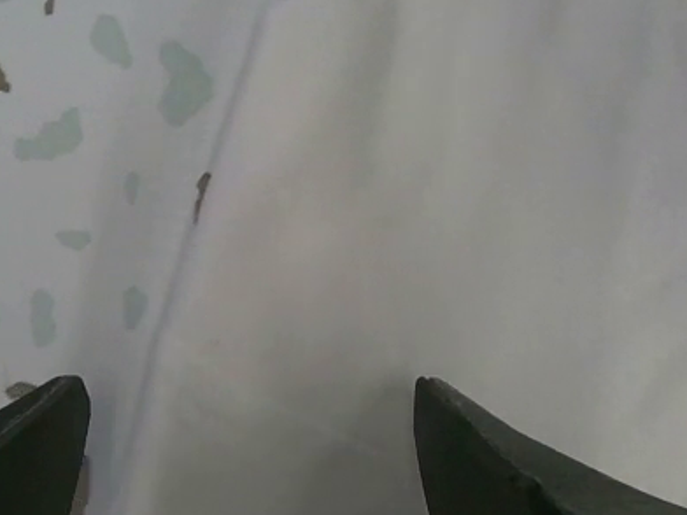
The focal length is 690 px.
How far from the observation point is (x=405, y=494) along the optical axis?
6.61 inches

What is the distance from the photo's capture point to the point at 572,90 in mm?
182

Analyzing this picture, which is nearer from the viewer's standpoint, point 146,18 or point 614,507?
point 614,507

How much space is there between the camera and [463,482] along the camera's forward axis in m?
0.112

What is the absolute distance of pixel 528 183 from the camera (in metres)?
0.178

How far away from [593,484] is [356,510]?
0.288ft

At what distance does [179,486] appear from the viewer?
16.3 centimetres

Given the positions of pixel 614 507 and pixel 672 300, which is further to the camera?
pixel 672 300

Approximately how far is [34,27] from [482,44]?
0.381 feet

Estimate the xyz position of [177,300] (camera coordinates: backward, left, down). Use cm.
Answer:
(-16.8, 4.1, 1.1)

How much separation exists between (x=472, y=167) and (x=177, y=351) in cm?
8.7

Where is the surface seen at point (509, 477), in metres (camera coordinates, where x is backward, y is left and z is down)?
(-0.092, -0.022, 0.029)

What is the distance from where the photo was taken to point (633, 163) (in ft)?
0.594

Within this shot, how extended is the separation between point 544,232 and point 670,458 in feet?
0.211

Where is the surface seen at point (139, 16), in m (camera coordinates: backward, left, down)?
(-0.174, 0.053, -0.062)

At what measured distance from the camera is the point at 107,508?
16.1 cm

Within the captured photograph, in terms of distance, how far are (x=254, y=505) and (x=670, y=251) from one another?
12.2cm

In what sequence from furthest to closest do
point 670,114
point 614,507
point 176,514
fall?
point 670,114
point 176,514
point 614,507

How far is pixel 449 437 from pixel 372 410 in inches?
1.96

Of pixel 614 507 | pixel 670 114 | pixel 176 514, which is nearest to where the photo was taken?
pixel 614 507

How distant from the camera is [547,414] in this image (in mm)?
173

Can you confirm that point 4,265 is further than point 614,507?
Yes

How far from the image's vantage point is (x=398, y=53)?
179 mm
